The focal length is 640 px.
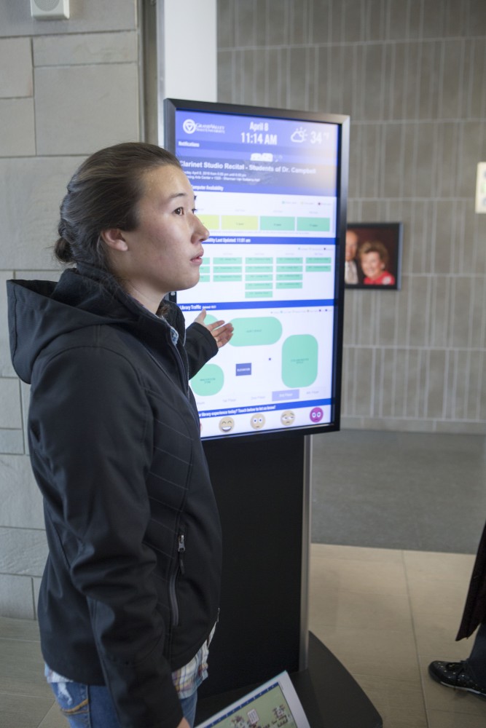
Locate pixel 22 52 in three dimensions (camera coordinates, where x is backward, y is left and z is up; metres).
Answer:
(-2.25, 0.77, 1.10)

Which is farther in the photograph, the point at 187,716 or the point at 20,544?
the point at 20,544

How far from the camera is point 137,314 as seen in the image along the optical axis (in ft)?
3.68

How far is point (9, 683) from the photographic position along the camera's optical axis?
7.52 ft

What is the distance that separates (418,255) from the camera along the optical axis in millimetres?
5914

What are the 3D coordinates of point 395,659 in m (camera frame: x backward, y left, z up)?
(-2.46, -0.58, -1.13)

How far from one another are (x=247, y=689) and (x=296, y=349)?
114 centimetres

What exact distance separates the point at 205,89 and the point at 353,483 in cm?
299

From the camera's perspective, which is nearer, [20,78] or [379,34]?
[20,78]

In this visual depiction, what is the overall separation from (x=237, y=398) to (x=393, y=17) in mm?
5084

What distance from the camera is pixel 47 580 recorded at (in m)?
1.18

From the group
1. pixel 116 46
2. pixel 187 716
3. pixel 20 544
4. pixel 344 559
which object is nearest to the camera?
pixel 187 716

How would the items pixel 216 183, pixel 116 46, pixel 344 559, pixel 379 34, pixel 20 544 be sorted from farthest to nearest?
1. pixel 379 34
2. pixel 344 559
3. pixel 20 544
4. pixel 116 46
5. pixel 216 183

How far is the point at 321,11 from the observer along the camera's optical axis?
580cm

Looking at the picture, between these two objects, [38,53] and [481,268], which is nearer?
[38,53]

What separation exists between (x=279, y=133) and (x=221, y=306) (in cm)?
53

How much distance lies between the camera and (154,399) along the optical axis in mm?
1072

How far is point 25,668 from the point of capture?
2.37 meters

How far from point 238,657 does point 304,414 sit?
0.84 m

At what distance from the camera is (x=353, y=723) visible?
6.57ft

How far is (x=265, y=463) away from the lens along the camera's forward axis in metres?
2.06

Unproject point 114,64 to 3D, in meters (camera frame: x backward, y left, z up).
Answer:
(-2.18, 0.44, 1.02)

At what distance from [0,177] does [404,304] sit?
4328 millimetres
